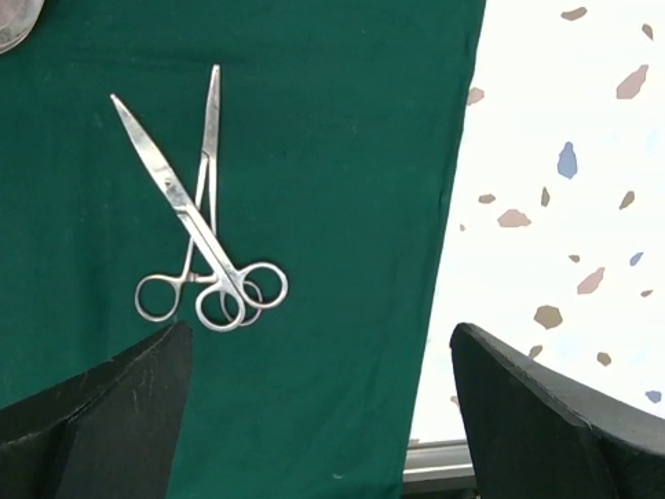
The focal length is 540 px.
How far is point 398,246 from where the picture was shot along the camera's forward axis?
312 millimetres

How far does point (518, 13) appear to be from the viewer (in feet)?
0.931

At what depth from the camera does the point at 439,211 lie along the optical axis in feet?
1.014

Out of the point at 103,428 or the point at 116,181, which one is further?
the point at 116,181

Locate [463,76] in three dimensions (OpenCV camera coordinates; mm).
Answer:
(68, -90, 287)

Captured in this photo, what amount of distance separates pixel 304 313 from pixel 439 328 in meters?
0.087

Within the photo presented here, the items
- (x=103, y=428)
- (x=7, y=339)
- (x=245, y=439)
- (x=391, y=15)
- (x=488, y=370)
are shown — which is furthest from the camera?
(x=245, y=439)

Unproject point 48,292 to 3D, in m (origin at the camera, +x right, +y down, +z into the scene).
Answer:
(-0.154, 0.024, 0.289)

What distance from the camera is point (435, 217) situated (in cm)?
31.0

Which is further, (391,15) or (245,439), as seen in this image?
(245,439)

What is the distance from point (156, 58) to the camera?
0.857 feet

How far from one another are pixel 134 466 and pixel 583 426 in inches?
3.17

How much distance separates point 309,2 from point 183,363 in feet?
0.643

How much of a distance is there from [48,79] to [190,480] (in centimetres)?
24.9

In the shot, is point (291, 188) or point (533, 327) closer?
point (291, 188)

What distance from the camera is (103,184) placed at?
0.276 m

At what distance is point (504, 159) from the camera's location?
1.013 feet

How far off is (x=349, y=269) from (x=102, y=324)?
14.2cm

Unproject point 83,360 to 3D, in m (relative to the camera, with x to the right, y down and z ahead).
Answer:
(-0.143, 0.063, 0.305)

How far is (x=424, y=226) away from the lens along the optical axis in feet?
1.020

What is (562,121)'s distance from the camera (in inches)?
12.09

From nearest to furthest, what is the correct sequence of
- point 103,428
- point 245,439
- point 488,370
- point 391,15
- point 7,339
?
point 103,428, point 488,370, point 391,15, point 7,339, point 245,439

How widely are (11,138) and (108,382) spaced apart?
216 millimetres
